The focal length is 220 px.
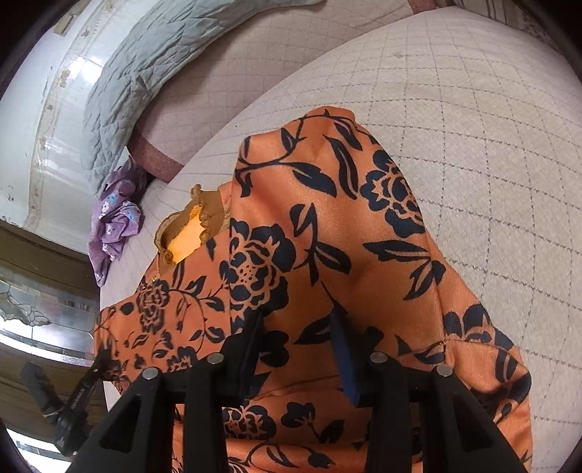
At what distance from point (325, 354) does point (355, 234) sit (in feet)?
0.23

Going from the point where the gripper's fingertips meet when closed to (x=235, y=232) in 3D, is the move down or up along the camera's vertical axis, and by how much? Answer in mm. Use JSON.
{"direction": "up", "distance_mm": 52}

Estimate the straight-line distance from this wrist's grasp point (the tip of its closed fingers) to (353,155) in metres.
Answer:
0.11

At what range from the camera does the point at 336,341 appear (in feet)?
0.32

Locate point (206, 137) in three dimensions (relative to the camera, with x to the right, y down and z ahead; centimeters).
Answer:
(-18.3, -24.7, 39.0)

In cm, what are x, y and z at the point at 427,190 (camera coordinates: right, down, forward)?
(8.8, -4.4, 12.4)

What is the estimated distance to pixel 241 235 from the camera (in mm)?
136

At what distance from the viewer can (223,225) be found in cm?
21.4

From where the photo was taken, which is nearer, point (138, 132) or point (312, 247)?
point (312, 247)

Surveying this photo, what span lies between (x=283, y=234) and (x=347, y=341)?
0.07 metres

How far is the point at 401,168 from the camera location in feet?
0.46

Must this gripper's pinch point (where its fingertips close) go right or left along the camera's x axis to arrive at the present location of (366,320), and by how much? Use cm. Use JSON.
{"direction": "right", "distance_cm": 3.7}

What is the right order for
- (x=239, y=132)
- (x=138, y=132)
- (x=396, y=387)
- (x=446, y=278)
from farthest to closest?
(x=138, y=132) > (x=239, y=132) > (x=446, y=278) > (x=396, y=387)

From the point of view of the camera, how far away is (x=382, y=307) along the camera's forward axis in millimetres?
108

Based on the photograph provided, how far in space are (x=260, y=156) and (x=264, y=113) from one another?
20.3cm

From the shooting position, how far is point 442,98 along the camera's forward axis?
127mm

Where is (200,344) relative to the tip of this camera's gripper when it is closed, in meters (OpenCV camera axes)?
(-0.078, 0.036, 0.034)

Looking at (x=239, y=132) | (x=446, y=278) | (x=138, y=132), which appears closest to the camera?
(x=446, y=278)

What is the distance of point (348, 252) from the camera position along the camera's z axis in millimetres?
119

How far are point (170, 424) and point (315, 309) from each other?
0.09 metres

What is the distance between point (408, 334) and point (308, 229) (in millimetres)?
78

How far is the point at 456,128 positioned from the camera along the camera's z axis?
11.7 centimetres

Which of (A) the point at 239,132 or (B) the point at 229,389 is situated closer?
(B) the point at 229,389

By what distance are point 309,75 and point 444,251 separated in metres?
0.32

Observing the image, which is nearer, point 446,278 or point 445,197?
point 446,278

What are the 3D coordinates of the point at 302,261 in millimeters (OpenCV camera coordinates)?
(5, 3, 124)

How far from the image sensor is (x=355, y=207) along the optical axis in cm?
12.4
